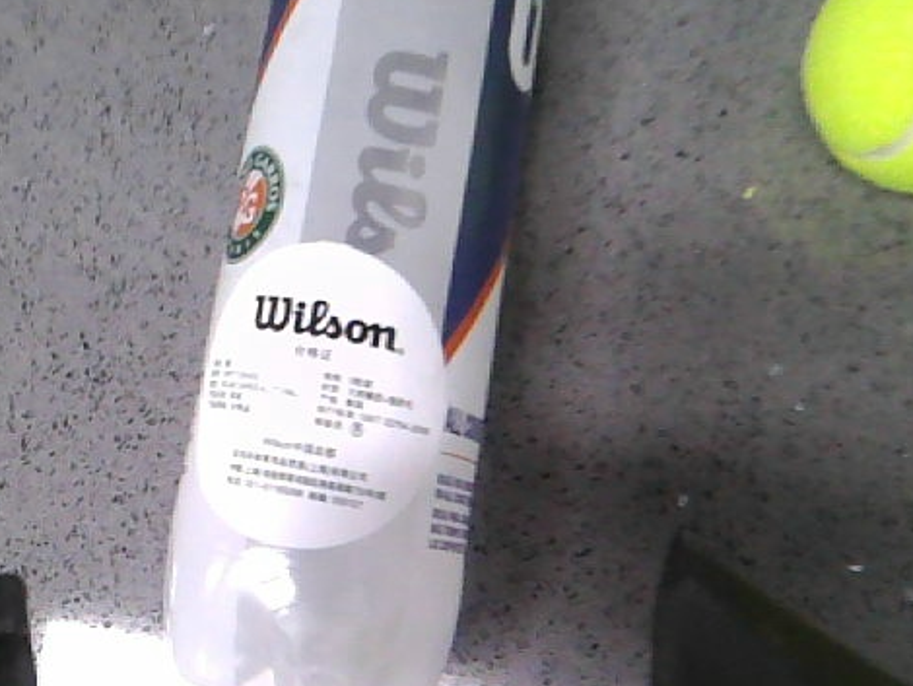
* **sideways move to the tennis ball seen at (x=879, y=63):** 11.6cm to the right
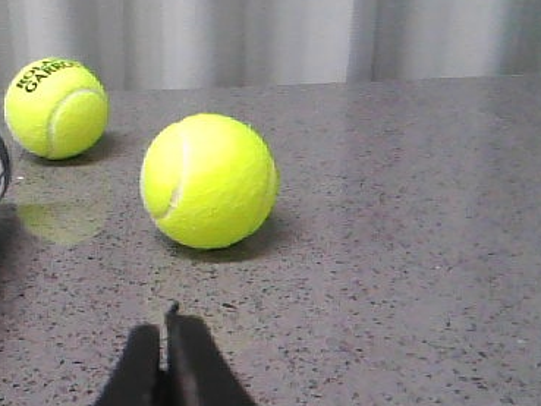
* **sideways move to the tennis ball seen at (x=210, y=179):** 2.2cm to the right
